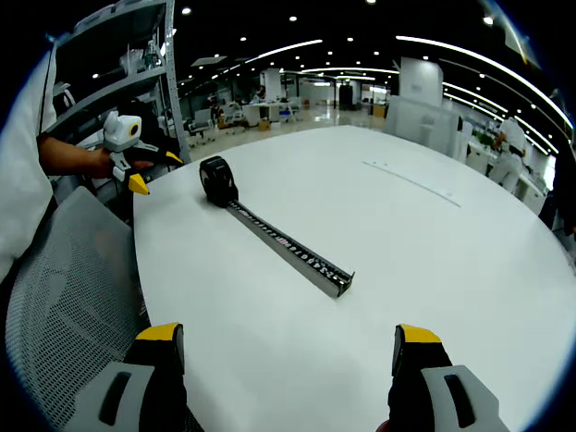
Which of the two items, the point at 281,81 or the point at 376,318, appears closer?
the point at 376,318

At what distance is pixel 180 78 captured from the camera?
13.483ft

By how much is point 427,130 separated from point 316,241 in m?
1.042

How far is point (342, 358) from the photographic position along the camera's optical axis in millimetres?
129

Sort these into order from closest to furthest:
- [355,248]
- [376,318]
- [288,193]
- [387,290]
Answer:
[376,318] < [387,290] < [355,248] < [288,193]

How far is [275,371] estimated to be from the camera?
12.4 cm

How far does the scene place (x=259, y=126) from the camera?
4.449m

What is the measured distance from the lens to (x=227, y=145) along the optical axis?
3432 millimetres

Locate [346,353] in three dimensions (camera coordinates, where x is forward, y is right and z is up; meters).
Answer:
(0.132, 0.050, -0.117)

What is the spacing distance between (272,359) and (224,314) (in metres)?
0.066

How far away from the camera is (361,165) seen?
45.5 centimetres

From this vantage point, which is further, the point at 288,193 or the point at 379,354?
the point at 288,193

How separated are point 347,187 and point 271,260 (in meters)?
0.218

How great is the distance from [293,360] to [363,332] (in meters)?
0.068

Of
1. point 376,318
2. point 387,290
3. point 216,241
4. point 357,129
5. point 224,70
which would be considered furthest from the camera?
point 224,70

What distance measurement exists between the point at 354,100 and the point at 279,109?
8.179 feet

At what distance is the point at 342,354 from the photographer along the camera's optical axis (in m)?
0.132

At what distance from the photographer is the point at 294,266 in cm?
22.0

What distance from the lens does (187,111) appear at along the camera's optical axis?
4.521m

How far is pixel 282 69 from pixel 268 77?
0.557 meters

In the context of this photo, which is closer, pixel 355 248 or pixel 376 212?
pixel 355 248

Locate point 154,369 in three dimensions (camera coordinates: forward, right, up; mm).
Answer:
(53, -63, -69)

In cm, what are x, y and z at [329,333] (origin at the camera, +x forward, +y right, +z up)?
(15.0, 3.7, -10.4)
